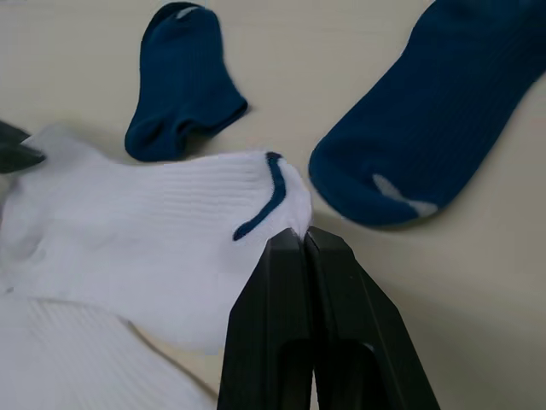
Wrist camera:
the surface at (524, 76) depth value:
18 centimeters
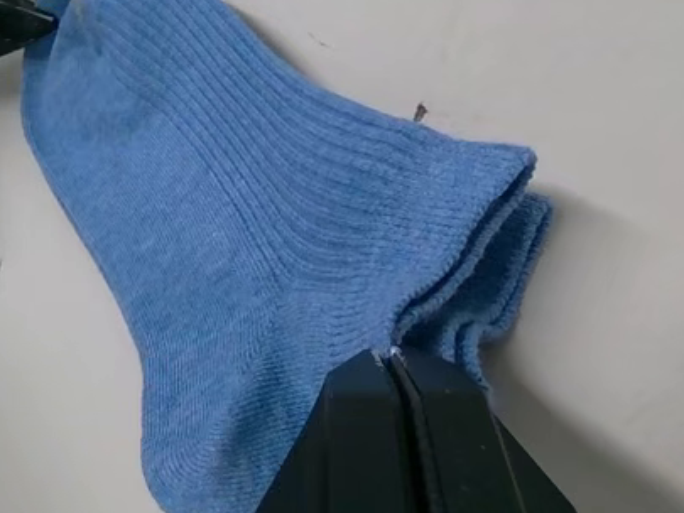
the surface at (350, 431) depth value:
7 centimeters
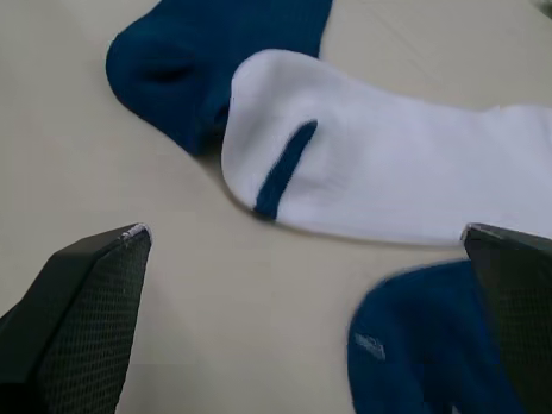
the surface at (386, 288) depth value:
15 centimeters
